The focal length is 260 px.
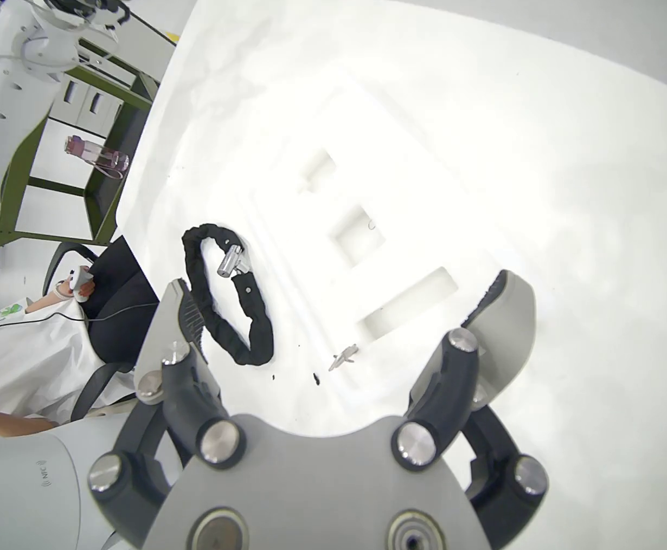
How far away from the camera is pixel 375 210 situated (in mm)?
253

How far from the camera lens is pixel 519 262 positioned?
19.2cm

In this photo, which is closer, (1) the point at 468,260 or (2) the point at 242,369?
(1) the point at 468,260

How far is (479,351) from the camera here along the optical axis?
8.8 cm

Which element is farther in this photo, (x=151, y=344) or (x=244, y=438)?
(x=151, y=344)

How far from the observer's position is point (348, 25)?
0.991 ft

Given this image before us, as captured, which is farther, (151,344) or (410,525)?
(151,344)

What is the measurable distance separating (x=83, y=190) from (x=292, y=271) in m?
1.542

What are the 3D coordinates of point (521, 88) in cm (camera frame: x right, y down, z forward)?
(16.6, -16.5, 21.1)

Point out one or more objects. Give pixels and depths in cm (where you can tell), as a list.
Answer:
- black fabric-covered chain lock [229, 299]
- small metal key [344, 356]: 30.9 cm
- white foam tray [403, 167]: 23.6 cm

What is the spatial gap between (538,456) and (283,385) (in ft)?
0.935

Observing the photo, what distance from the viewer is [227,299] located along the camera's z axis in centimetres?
41.2

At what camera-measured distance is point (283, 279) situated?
35.5cm

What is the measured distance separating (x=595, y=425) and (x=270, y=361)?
346 millimetres

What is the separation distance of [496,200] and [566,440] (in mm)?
207

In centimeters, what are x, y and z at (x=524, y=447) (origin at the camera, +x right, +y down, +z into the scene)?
(16.3, 14.8, 21.4)

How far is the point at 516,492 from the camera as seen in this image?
0.064 m

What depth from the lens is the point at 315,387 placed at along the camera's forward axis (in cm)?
32.9
